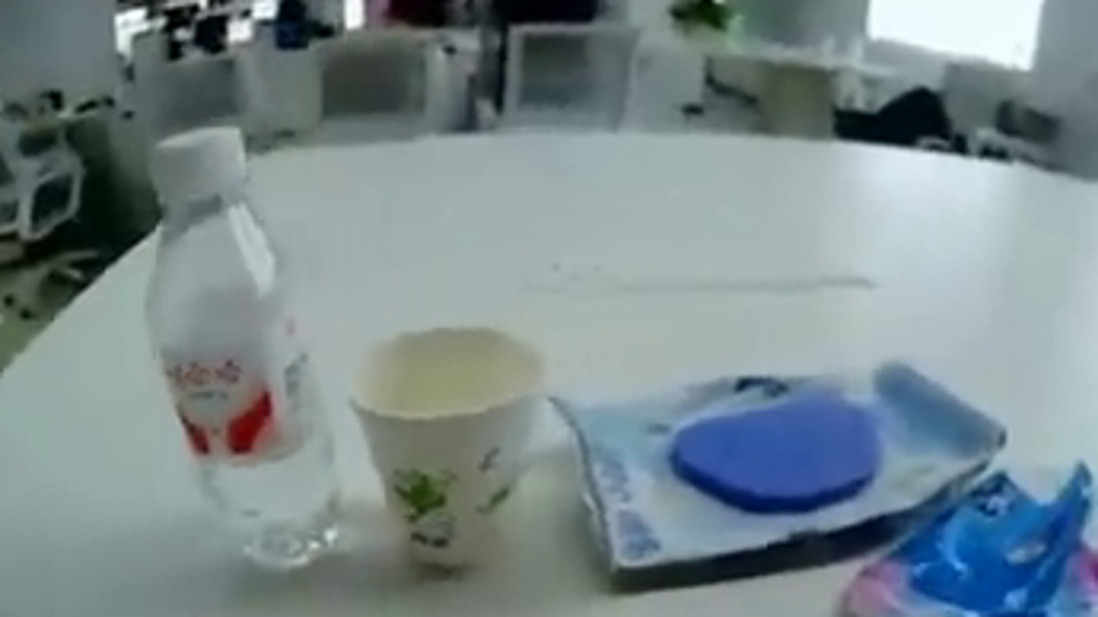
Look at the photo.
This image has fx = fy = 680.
right or left: to end up in the horizontal centre of the frame, which way does the bottle @ (240, 386) move?
right
In the frame, is the blue floral tissue pack @ (666, 529) to the right or to the left of the bottle @ (240, 386)?
right
Consider the blue floral tissue pack @ (666, 529). Is the paper cup @ (469, 411) to its right or its left in the image?
left
vertically in the picture, does the blue floral tissue pack @ (666, 529) go down or up to reach the bottle @ (240, 386)?
up
With fingers that open to 8.2 centimetres, is the paper cup @ (469, 411) too wide for the gripper to close around it? (yes/no)
no
